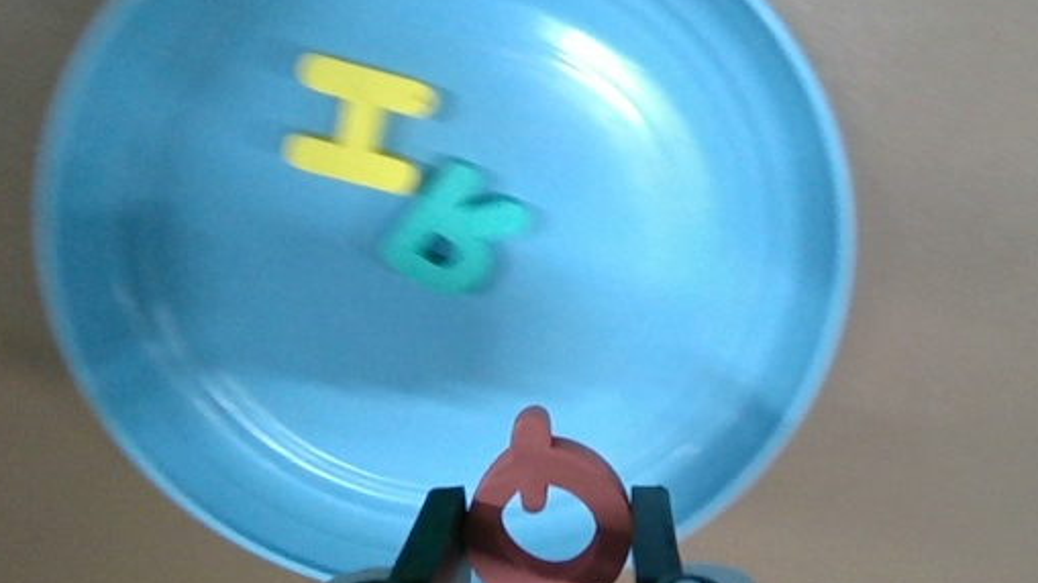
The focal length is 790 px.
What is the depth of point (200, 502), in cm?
20.9
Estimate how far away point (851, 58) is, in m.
0.213
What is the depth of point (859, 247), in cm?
23.1
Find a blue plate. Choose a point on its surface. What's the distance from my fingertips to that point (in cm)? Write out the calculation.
Where the fingertips would meet: pixel (547, 524), depth ≈ 16.4 cm
Blue plate: pixel (435, 143), depth ≈ 20.3 cm
Ahead = object depth - fingertip depth = 20.3 - 16.4 = 3.9 cm
Right of the fingertips ≈ -3.1 cm
Down from the fingertips ≈ -8.4 cm
Straight-line distance = √(ahead² + right² + down²) = √(3.9² + (-3.1)² + (-8.4)²) = 9.8 cm
